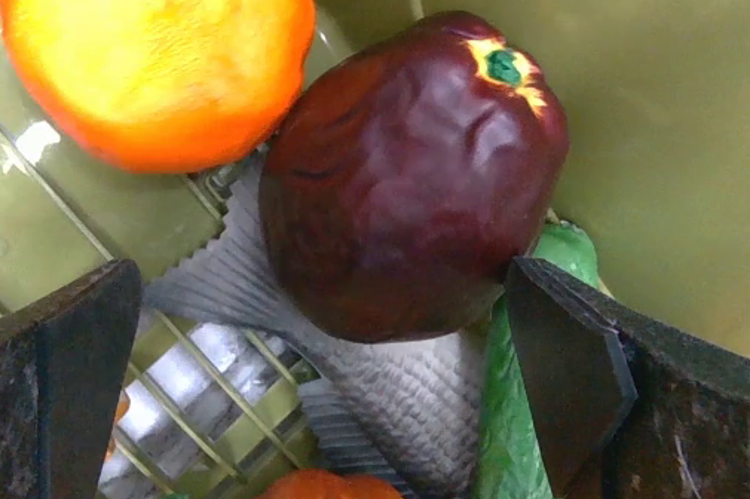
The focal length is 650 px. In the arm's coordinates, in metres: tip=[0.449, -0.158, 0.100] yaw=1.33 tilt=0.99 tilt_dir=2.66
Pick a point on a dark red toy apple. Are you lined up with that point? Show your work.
Dark red toy apple: pixel (416, 158)
Where the gripper would land if lowered straight down: (324, 272)
Gap right in the picture ~ 0.014 m
Gap up in the picture ~ 0.024 m
Picture right, in the arm's axes = (cos(yaw), sin(yaw)) = (cos(1.33), sin(1.33)) = (0.238, 0.971)
Picture up, in the arm's axes = (-sin(yaw), cos(yaw)) = (-0.971, 0.238)
Move = gap right * picture right + gap up * picture up = 0.014 * (0.238, 0.971) + 0.024 * (-0.971, 0.238) = (-0.020, 0.019) m
New position = tip + move = (0.449, -0.158) + (-0.020, 0.019) = (0.429, -0.139) m
Distance to move = sqrt((-0.020)**2 + 0.019**2) = 0.028 m
Lined up (within 0.02 m)? 0.028 >= 0.02, so no
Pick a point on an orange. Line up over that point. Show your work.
Orange: pixel (158, 2)
Where the gripper would land if lowered straight down: (324, 272)
Gap right in the picture ~ -0.038 m
Gap up in the picture ~ 0.059 m
Picture right, in the arm's axes = (cos(yaw), sin(yaw)) = (cos(1.33), sin(1.33)) = (0.238, 0.971)
Picture up, in the arm's axes = (-sin(yaw), cos(yaw)) = (-0.971, 0.238)
Move = gap right * picture right + gap up * picture up = -0.038 * (0.238, 0.971) + 0.059 * (-0.971, 0.238) = (-0.066, -0.023) m
New position = tip + move = (0.449, -0.158) + (-0.066, -0.023) = (0.383, -0.181) m
Distance to move = sqrt((-0.066)**2 + (-0.023)**2) = 0.070 m
Lined up before the move (within 0.02 m)? 0.070 >= 0.02, so no
